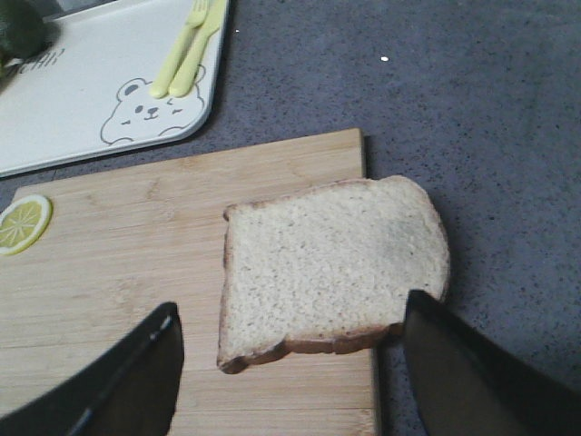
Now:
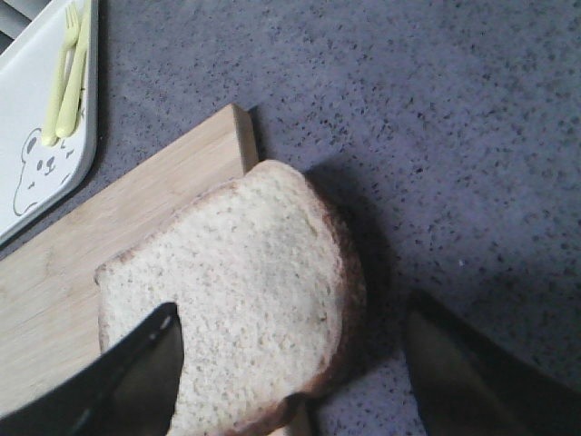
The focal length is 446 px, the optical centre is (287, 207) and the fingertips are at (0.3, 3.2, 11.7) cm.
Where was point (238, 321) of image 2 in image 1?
[358, 270]
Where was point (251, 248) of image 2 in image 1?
[376, 227]
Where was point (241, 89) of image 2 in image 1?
[357, 120]
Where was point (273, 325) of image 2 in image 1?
[388, 279]
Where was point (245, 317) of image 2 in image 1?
[365, 269]
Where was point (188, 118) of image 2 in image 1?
[304, 124]
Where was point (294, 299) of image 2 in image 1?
[407, 268]
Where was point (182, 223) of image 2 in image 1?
[316, 196]
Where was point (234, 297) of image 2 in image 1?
[357, 255]
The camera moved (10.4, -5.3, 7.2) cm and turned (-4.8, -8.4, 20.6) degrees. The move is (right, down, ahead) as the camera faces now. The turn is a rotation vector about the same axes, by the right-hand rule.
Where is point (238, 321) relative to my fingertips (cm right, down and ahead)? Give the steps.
Match in image 1: (358, 270)
Lens distortion: small
With the camera's turn undone = (358, 270) rotated by (4.8, 8.4, -20.6) degrees = (437, 193)
Parallax in x = 437 - 238 = 199 px
Pixels from centre = 437 - 287 = 150 px
Depth = (focal length × move right - pixels from centre × move ahead) / parallax = (446 × 10.4 - 150 × 7.2) / 199 = (4638.4 - 1080) / 199 = 3558.4 / 199 = 17.9 cm
Right of the camera = (x - centre x) × depth / focal length = (238 - 287) × 17.9 / 446 = -2.0 cm
Down from the camera = (y - centre y) × depth / focal length = (321 - 207) × 17.9 / 446 = 4.6 cm
From the fingertips = (right, down, depth) - fingertips = (-2.0, 4.6, 17.9) - (0.3, 3.2, 11.7) = (-2.3, 1.4, 6.2) cm
Would the fingertips close on that exact spot? no
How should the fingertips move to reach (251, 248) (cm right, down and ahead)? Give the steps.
Match in image 1: (376, 227)
Lens distortion: small
With the camera's turn undone = (376, 227) rotated by (4.8, 8.4, -20.6) degrees = (440, 144)
Parallax in x = 440 - 251 = 189 px
Pixels from centre = 440 - 287 = 153 px
Depth = (focal length × move right - pixels from centre × move ahead) / parallax = (446 × 10.4 - 153 × 7.2) / 189 = (4638.4 - 1101.6) / 189 = 3536.8 / 189 = 18.7 cm
Right of the camera = (x - centre x) × depth / focal length = (251 - 287) × 18.7 / 446 = -1.5 cm
Down from the camera = (y - centre y) × depth / focal length = (248 - 207) × 18.7 / 446 = 1.7 cm
From the fingertips = (right, down, depth) - fingertips = (-1.5, 1.7, 18.7) - (0.3, 3.2, 11.7) = (-1.8, -1.5, 7.0) cm
Would the fingertips close on that exact spot? no
